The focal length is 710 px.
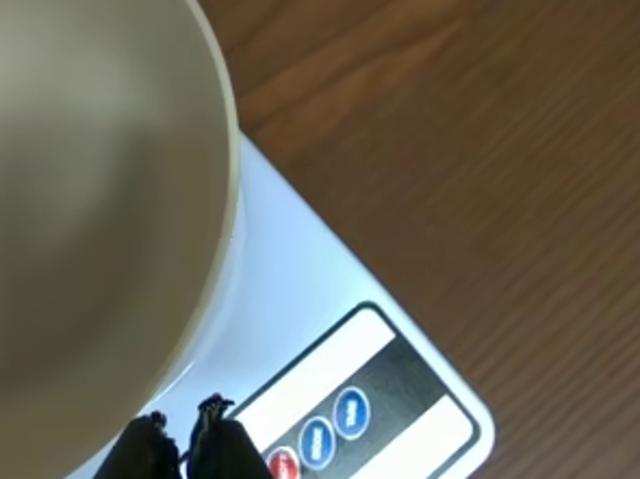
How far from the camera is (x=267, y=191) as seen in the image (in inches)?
9.37

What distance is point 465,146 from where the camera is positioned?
10.72 inches

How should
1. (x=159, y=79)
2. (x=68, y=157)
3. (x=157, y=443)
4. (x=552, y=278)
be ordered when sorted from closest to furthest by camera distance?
(x=157, y=443)
(x=159, y=79)
(x=68, y=157)
(x=552, y=278)

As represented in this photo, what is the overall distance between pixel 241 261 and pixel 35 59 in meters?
0.096

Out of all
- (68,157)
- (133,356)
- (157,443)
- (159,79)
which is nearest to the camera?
(157,443)

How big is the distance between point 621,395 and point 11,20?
23.6 centimetres

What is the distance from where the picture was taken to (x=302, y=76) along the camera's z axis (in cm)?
27.3

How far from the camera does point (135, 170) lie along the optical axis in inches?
8.41

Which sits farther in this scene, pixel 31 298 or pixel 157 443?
pixel 31 298

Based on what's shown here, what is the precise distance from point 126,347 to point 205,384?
46 mm

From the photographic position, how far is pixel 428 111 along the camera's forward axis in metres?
0.274

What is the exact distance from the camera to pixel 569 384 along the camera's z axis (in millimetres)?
256

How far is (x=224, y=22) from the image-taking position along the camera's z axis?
0.275 m

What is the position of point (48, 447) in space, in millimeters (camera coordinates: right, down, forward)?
(-61, 47, 152)

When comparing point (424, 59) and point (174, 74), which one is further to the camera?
point (424, 59)

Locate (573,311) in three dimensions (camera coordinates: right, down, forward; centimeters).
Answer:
(8.5, 2.4, 26.2)

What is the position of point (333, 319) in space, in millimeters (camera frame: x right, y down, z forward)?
(3, 26, 232)

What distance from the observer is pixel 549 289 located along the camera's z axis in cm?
26.3

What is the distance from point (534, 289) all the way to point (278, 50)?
0.419 feet

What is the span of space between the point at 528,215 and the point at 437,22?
3.22 inches

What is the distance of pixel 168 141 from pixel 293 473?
0.110m

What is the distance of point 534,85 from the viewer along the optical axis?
0.280m

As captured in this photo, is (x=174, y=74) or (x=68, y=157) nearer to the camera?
(x=174, y=74)
